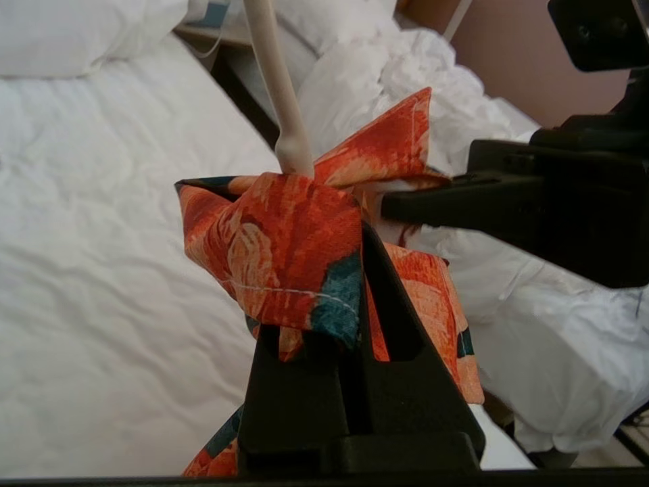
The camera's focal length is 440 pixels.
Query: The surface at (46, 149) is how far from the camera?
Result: About 61.0 centimeters
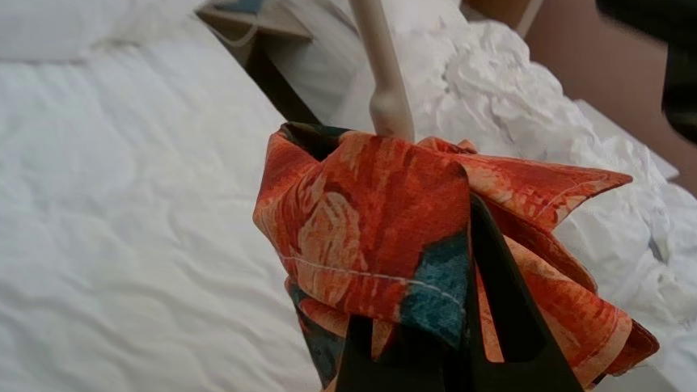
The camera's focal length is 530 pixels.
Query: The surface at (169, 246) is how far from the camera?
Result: About 60.1 centimeters
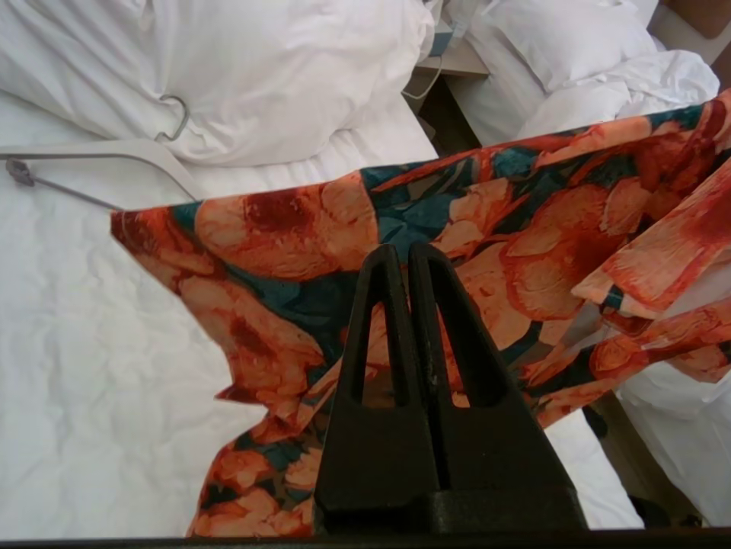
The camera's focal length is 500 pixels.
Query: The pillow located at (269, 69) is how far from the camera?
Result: About 89.5 centimeters
